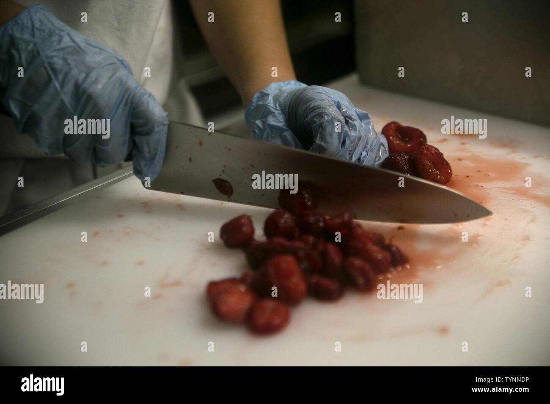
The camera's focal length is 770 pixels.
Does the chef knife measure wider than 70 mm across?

no

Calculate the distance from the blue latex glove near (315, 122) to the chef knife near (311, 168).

Roughly 48 mm in a straight line.

